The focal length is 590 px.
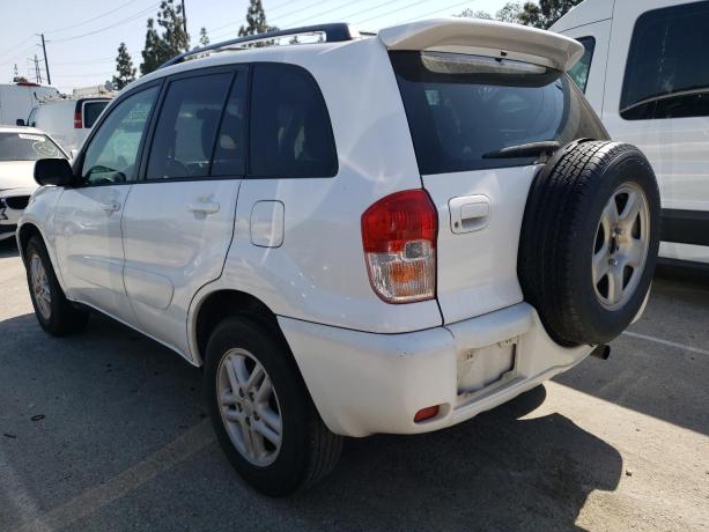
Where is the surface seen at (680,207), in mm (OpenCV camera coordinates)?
(2516, -451, 4506)

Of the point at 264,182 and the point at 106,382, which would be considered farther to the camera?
the point at 106,382

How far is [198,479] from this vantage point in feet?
8.75

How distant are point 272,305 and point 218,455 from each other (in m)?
1.05

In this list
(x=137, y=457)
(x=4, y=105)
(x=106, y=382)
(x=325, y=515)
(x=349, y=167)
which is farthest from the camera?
(x=4, y=105)

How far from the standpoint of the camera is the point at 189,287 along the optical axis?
270 centimetres

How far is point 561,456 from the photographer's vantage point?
8.88 ft

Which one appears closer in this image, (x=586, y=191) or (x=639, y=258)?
(x=586, y=191)

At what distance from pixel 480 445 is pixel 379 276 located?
1.31 meters

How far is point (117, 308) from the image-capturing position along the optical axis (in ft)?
11.6

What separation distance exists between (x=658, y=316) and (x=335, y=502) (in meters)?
3.20

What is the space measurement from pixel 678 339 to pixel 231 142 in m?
3.29

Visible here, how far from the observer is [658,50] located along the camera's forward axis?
182 inches

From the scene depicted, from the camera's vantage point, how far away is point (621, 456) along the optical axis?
2698 mm

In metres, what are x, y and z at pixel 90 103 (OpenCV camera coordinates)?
(-6.26, -3.86, 13.99)

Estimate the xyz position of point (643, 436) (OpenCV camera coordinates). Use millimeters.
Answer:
(1413, 834, 2855)

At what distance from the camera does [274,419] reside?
7.89 feet

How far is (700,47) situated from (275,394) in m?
4.12

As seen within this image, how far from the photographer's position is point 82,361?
13.5 feet

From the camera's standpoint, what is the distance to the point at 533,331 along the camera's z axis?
2222mm

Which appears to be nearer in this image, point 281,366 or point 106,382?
point 281,366

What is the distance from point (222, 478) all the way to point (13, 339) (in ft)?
9.39

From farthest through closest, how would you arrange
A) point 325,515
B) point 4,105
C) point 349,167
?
1. point 4,105
2. point 325,515
3. point 349,167
